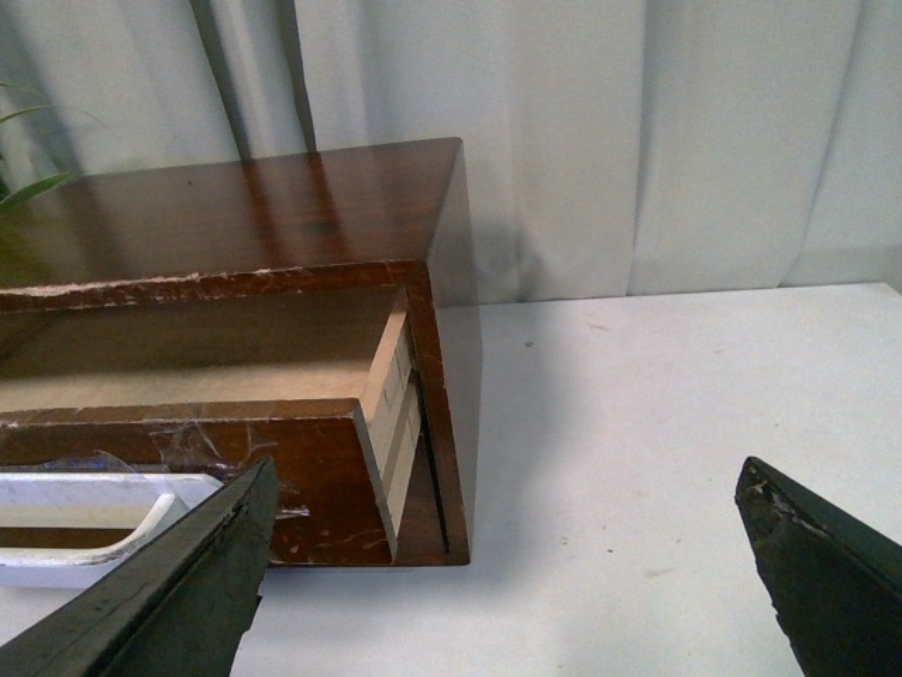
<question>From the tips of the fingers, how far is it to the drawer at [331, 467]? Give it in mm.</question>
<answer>115</answer>
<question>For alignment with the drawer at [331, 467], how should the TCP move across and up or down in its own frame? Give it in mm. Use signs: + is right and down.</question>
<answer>[-51, 69]</answer>
